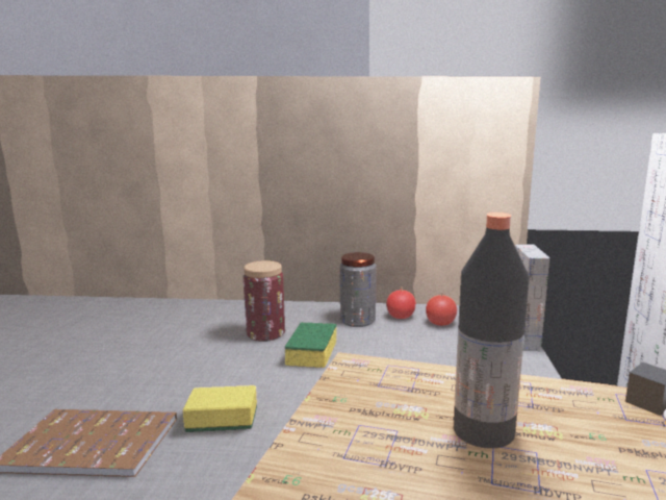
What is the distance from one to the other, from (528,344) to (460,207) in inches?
13.61

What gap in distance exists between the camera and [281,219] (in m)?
1.187

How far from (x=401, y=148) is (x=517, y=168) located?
0.262m

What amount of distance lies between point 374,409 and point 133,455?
331mm

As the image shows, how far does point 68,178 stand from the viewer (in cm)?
122.9

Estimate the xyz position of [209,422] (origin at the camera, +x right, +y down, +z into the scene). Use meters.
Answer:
(-0.172, 0.242, 0.726)

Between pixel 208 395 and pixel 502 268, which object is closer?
pixel 502 268

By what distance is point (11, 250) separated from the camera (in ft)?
4.246

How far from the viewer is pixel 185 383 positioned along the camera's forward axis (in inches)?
34.01

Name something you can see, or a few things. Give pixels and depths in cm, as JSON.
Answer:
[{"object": "bottle", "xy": [490, 339], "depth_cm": 62.5}, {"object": "sponge", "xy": [310, 345], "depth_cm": 90.4}, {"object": "cube", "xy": [650, 388], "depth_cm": 72.2}, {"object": "jar", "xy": [263, 301], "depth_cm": 98.9}]

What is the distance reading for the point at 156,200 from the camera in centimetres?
121.5

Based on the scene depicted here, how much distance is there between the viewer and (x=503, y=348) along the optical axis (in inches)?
24.66

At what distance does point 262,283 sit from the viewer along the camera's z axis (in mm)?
980

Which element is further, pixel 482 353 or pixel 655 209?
pixel 655 209

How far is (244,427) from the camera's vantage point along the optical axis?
729mm

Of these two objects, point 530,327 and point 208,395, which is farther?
point 530,327

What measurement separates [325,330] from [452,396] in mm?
279

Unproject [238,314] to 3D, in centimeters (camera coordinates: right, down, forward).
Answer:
(-21.1, 14.5, 116.3)
